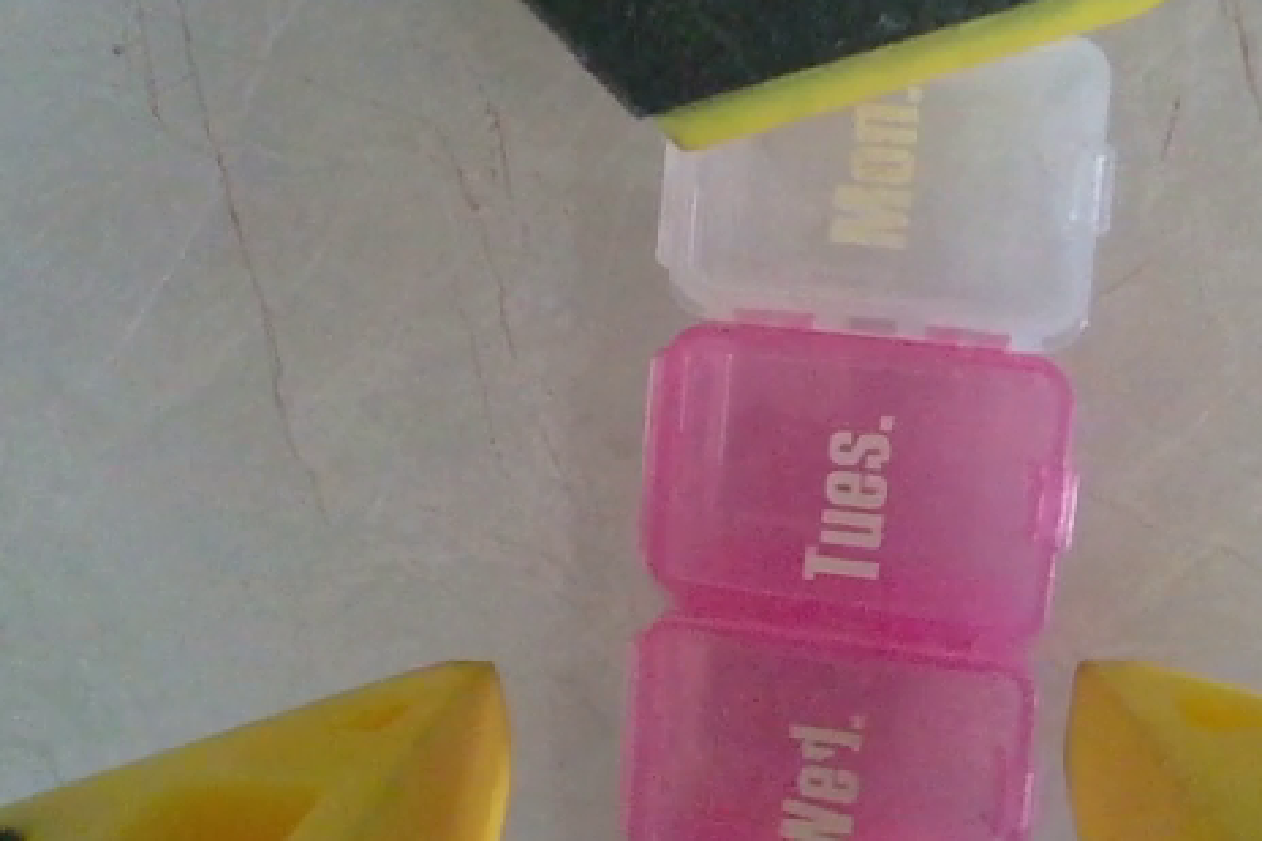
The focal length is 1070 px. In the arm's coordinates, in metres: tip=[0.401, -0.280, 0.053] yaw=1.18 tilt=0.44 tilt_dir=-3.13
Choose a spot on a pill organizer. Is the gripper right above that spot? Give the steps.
Pill organizer: pixel (868, 488)
Going straight down, the gripper lands at: (806, 676)
Gap right in the picture ~ 0.006 m
Gap up in the picture ~ 0.019 m
Picture right, in the arm's axes = (cos(yaw), sin(yaw)) = (cos(1.18), sin(1.18)) = (0.381, 0.925)
Picture up, in the arm's axes = (-sin(yaw), cos(yaw)) = (-0.925, 0.381)
Move = gap right * picture right + gap up * picture up = 0.006 * (0.381, 0.925) + 0.019 * (-0.925, 0.381) = (-0.015, 0.013) m
Goal = tip + move = (0.401, -0.280) + (-0.015, 0.013) = (0.386, -0.267) m
Distance to move = sqrt((-0.015)**2 + 0.013**2) = 0.01985 m
Lined up (within 0.02 m)? 0.01985 < 0.02, so yes
